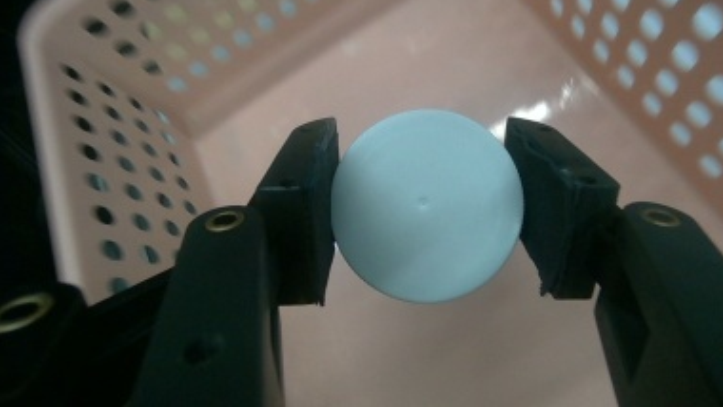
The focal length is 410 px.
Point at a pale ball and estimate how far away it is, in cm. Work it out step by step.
Position in the image: (427, 206)
Opposite edges: (427, 109), (427, 303)
Size in pixels = 303 - 109 = 194 px
Physical size ≈ 4.6 cm
Distance from the camera = focal length * physical size / size in pixels = 410 * 4.6 / 194 = 9.7 cm
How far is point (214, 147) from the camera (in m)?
0.24
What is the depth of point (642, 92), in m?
0.18
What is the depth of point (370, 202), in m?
0.10
